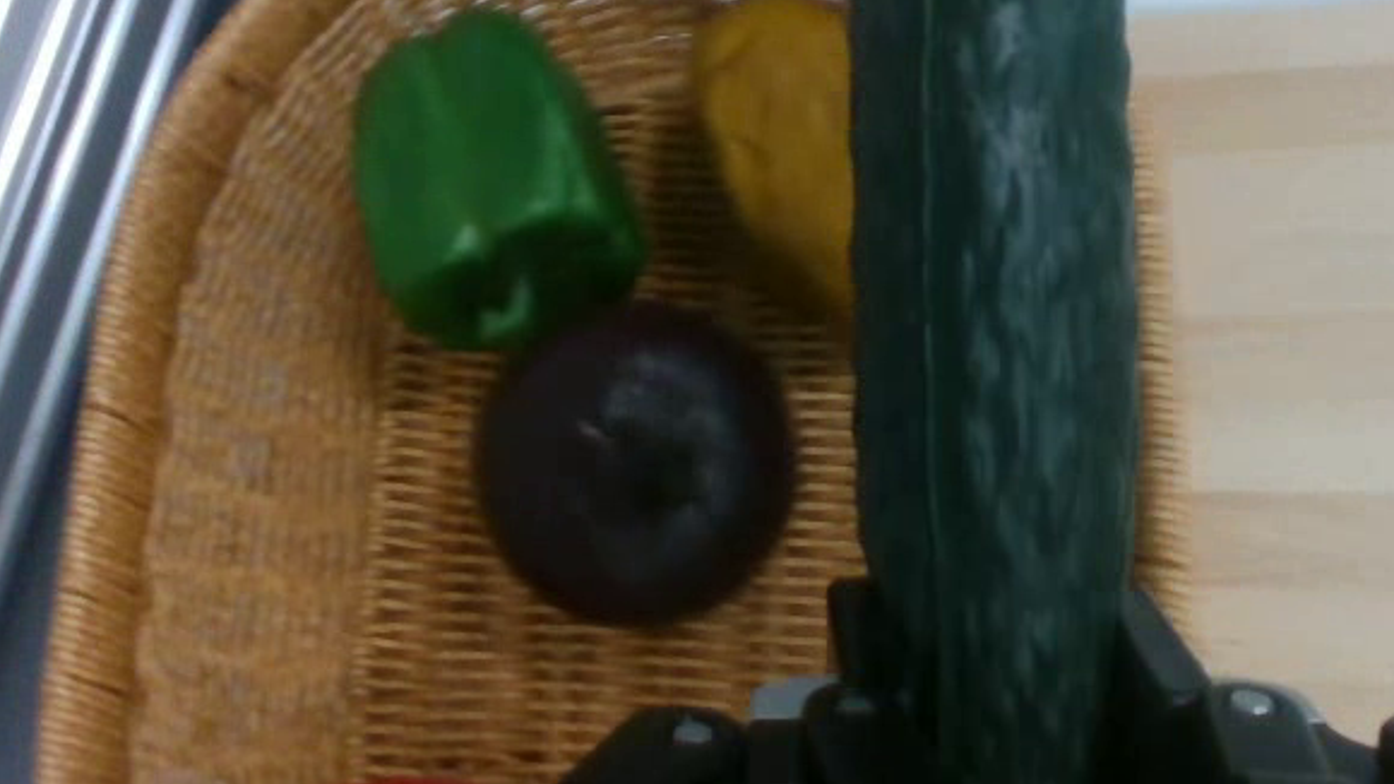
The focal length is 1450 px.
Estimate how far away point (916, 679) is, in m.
0.154
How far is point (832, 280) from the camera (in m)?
0.357
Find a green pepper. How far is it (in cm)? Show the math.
Pixel: (491, 188)
Opposite edges: (367, 231), (604, 132)
Size in the image = √((604 - 367)² + (231 - 132)²) = 257 px
Physical size ≈ 6.8 cm
Distance = focal length × physical size / size in the image = 1450 × 6.8 / 257 = 38.4 cm
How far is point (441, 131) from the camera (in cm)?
37.3
